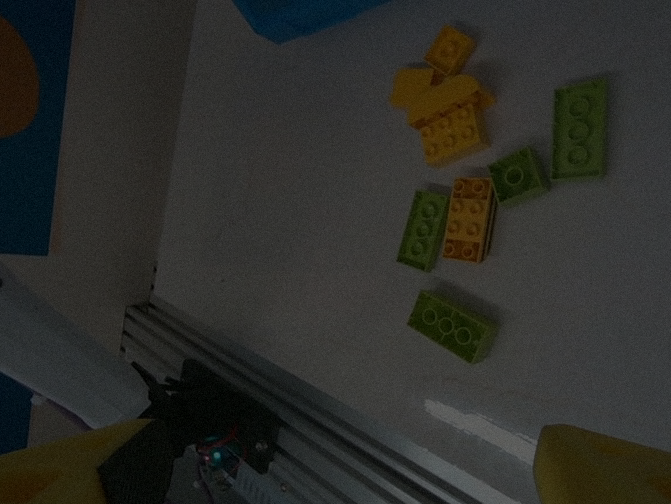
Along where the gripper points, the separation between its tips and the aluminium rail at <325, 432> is 280 mm.
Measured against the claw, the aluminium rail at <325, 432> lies left.
